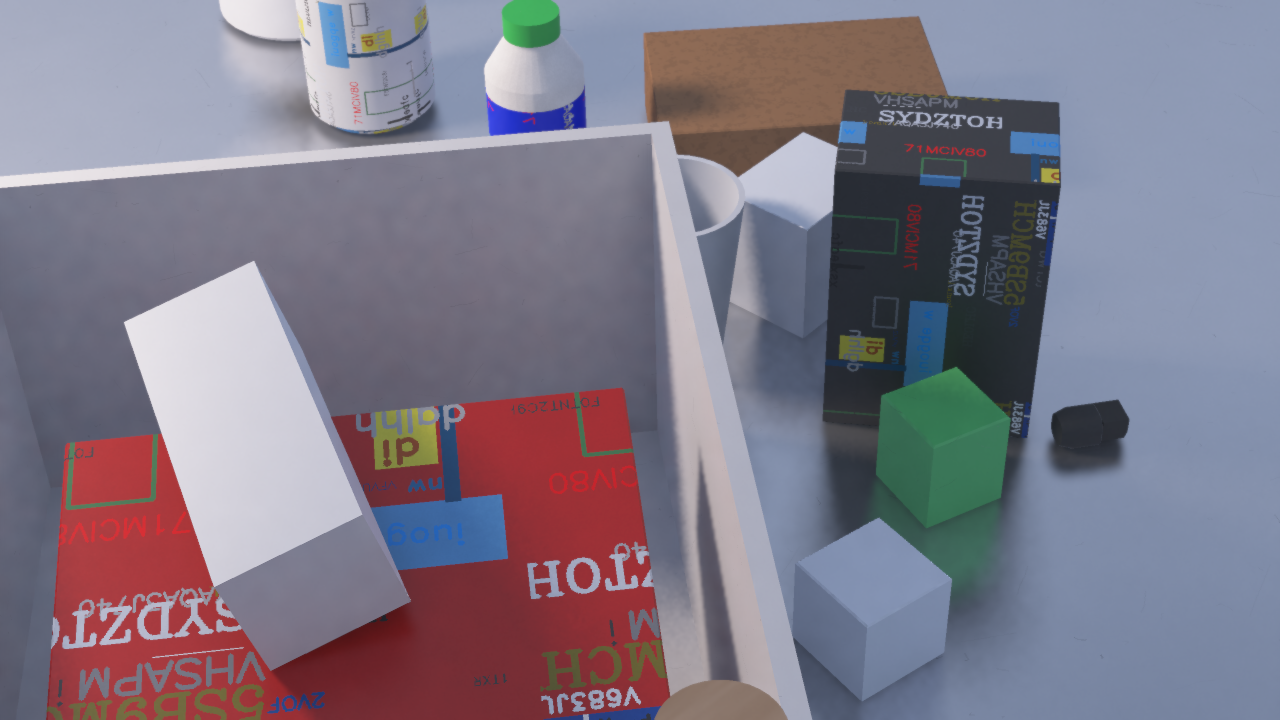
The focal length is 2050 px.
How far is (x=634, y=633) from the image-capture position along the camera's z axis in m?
0.717

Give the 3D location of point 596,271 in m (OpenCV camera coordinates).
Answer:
(-0.019, -0.039, 0.907)

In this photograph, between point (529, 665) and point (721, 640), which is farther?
point (721, 640)

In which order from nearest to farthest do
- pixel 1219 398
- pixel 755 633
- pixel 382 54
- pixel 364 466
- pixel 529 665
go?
1. pixel 755 633
2. pixel 529 665
3. pixel 364 466
4. pixel 1219 398
5. pixel 382 54

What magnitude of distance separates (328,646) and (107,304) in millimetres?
245

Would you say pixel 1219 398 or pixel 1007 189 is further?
pixel 1219 398

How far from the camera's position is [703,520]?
79.7cm

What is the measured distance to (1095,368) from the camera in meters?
1.004

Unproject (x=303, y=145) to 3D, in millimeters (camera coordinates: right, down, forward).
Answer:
(-192, -123, 1171)

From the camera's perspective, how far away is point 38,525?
916 mm

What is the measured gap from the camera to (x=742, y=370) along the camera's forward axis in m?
1.008

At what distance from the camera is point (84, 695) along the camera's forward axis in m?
0.702

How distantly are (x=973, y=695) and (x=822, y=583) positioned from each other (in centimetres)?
8.0

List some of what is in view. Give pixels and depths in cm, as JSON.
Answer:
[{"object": "block", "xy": [263, 468], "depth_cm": 70.2}]

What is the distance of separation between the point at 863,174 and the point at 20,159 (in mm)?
531

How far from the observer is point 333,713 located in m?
0.697

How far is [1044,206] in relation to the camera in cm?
88.1

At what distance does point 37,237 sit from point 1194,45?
0.710 m
